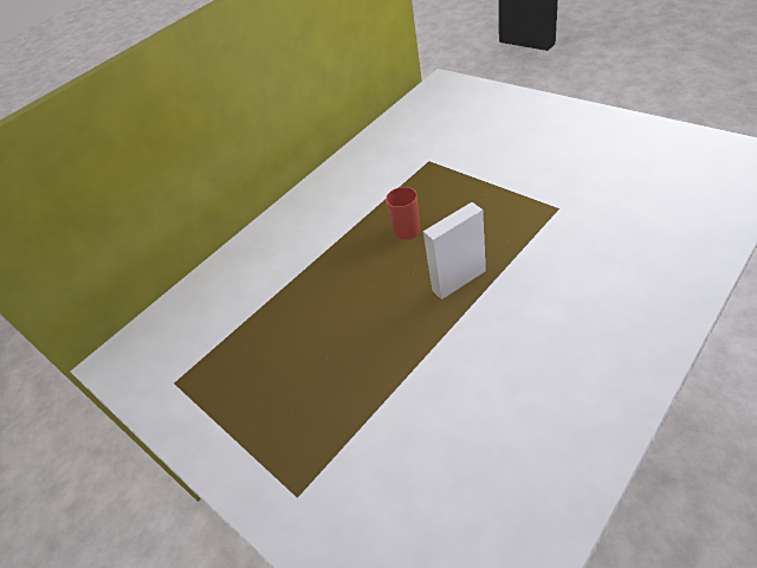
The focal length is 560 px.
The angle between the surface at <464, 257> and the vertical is 0°.
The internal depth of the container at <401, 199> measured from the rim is 7.5 cm.
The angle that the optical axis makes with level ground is 47°.
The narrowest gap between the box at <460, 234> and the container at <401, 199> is 12.0 cm.
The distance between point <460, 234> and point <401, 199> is 20.2 cm.
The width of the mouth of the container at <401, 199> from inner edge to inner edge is 5.2 cm.
